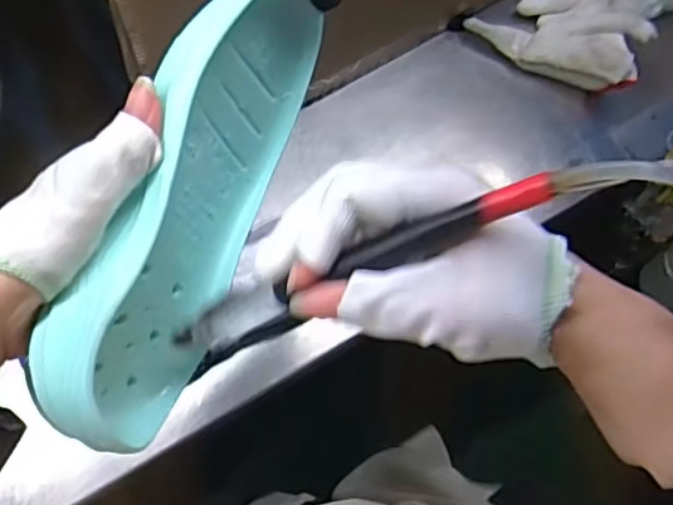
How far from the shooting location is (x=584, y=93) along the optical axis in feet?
2.327

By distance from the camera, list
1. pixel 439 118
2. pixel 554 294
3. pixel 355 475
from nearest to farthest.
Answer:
1. pixel 554 294
2. pixel 439 118
3. pixel 355 475

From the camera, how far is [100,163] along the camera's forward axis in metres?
0.283

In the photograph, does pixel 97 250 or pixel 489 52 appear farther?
pixel 489 52

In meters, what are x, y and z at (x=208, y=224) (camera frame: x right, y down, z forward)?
(-0.062, -0.014, 0.342)

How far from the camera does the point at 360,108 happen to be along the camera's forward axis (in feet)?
2.256

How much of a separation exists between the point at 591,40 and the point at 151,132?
50.0cm

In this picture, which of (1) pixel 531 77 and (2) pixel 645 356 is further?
(1) pixel 531 77

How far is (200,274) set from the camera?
1.112ft

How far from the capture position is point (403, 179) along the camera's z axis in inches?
10.98

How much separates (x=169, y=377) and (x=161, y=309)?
0.032 m

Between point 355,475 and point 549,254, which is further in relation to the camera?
point 355,475

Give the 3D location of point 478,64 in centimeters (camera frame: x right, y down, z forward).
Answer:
(13.5, -18.0, 70.1)

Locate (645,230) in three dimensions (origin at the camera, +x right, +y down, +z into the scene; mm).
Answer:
(300, -21, 724)

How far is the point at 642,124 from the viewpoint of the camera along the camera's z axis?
2.287 feet

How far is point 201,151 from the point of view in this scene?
326 millimetres

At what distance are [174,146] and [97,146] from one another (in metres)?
0.031

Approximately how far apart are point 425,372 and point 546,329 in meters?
0.644

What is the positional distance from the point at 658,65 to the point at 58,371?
2.289 ft

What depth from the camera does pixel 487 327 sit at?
265mm

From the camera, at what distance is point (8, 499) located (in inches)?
21.64

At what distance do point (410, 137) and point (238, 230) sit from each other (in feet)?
1.200

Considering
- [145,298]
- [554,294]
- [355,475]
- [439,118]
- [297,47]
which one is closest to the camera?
[554,294]
